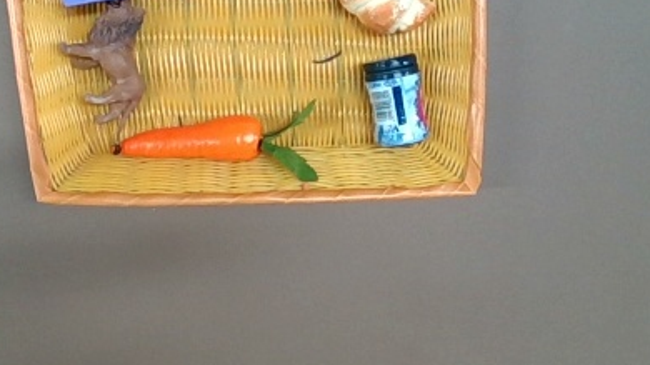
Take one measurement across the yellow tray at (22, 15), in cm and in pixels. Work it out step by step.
Actual span ≈ 39.2 cm
Edge pixels: (14, 36), (486, 22)
Span in the image = sqrt((486 - 14)^2 + (36 - 22)^2) = 472 px
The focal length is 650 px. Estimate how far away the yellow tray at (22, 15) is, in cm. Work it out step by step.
Depth = focal length * actual span / span in the image = 650 * 39.2 / 472 = 54.0 cm
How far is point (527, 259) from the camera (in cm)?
64.4
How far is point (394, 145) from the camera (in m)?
0.57
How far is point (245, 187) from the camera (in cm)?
57.3
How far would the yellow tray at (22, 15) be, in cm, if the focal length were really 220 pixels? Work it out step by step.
Depth = focal length * actual span / span in the image = 220 * 39.2 / 472 = 18.3 cm
